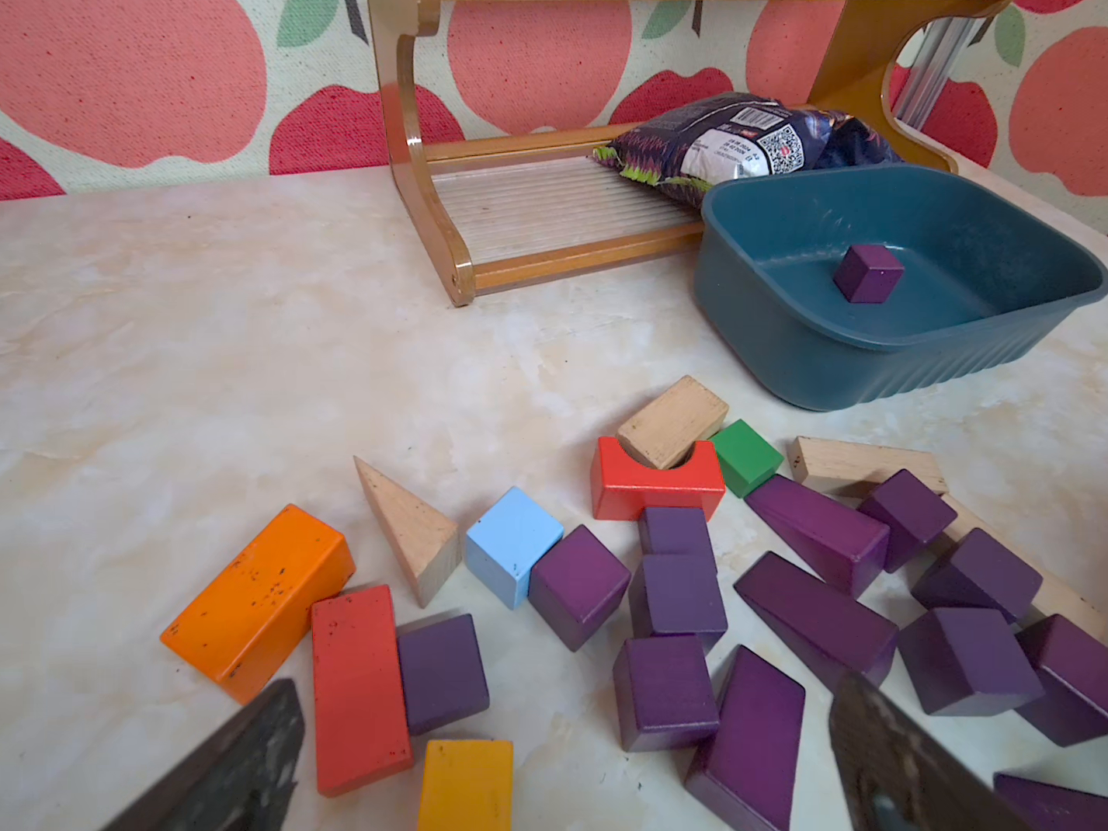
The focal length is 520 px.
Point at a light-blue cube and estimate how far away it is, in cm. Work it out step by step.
Location: (515, 532)
Edges: (481, 580), (545, 511)
Apparent size = sqrt((545 - 481)^2 + (580 - 511)^2) = 94 px
True size ≈ 3.8 cm
Depth = focal length * true size / apparent size = 520 * 3.8 / 94 = 21.0 cm
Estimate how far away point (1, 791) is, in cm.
17.0
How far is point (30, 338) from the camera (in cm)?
29.5
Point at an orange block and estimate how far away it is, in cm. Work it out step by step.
Location: (245, 622)
Edges: (226, 567), (305, 632)
Apparent size = sqrt((305 - 226)^2 + (632 - 567)^2) = 102 px
True size ≈ 3.7 cm
Depth = focal length * true size / apparent size = 520 * 3.7 / 102 = 18.9 cm
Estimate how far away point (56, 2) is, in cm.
35.4
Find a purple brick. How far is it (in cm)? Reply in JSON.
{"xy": [742, 771], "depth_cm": 17.4}
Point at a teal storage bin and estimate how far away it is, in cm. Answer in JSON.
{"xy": [996, 279], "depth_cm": 36.7}
